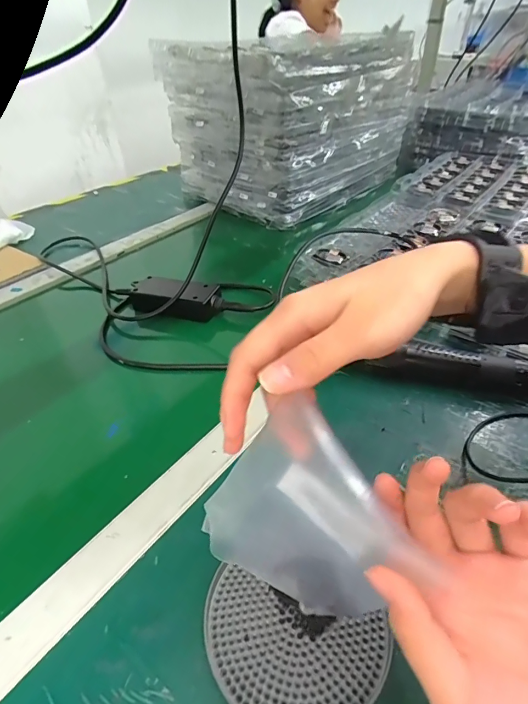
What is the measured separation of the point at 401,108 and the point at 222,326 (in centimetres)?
67.7

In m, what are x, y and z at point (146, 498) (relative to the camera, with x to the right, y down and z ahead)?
(-0.099, 0.123, 0.336)

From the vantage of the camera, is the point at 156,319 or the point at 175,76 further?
the point at 175,76

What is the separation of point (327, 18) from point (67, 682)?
173.9 centimetres

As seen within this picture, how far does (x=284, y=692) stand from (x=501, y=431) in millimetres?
281

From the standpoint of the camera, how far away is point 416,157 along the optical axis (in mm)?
1017

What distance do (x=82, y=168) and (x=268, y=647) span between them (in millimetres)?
1643

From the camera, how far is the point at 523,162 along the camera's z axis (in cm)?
84.8

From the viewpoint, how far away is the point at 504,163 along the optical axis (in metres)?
0.85

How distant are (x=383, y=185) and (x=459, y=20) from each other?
1.43 m

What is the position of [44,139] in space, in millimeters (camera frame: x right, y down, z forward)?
(-740, -714, 1351)

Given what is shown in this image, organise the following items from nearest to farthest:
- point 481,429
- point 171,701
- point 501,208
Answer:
point 171,701 < point 481,429 < point 501,208

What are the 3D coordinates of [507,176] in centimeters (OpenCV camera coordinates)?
(47.6, -34.3, 78.4)

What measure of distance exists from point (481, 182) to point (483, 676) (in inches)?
32.71

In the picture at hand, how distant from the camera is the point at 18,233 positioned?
0.72 m

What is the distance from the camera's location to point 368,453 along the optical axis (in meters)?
0.36

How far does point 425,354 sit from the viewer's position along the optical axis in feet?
1.37

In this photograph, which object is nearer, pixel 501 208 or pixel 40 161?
pixel 501 208

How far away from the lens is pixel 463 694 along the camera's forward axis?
15.3 centimetres

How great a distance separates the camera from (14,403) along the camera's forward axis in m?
0.73

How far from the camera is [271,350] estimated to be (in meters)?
0.21

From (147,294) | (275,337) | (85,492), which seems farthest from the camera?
(85,492)

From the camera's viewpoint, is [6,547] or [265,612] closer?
[265,612]
